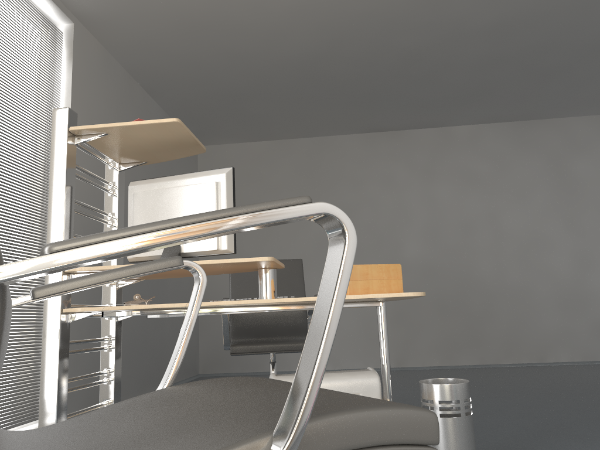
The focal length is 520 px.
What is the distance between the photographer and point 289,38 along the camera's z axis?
173 inches

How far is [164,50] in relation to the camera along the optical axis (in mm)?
4508

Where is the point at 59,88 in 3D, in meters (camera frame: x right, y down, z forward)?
(-1.76, -1.00, 3.81)

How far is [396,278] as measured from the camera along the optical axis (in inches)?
79.4

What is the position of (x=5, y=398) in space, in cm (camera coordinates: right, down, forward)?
(-172, 102, 304)

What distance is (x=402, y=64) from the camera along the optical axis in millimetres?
4945

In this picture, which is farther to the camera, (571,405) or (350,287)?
(571,405)

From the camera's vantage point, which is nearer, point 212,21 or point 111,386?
point 111,386

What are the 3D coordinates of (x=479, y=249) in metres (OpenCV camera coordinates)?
(2.19, 0.30, 6.35)

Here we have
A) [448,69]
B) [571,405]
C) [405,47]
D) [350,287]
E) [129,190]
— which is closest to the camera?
[350,287]

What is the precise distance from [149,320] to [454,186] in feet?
13.0

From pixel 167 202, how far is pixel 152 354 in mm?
3221

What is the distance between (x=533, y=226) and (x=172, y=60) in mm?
4568

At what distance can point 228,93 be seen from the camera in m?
5.41

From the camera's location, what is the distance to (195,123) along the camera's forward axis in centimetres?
618

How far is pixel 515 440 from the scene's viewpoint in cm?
263

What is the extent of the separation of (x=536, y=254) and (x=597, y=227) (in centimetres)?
80

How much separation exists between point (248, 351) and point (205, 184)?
0.99 meters

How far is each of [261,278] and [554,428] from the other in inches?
75.2

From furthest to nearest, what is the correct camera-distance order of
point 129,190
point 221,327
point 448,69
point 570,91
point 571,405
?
point 221,327
point 570,91
point 448,69
point 571,405
point 129,190

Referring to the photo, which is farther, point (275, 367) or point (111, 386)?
point (275, 367)

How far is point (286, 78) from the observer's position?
512cm

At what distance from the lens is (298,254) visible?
658 centimetres
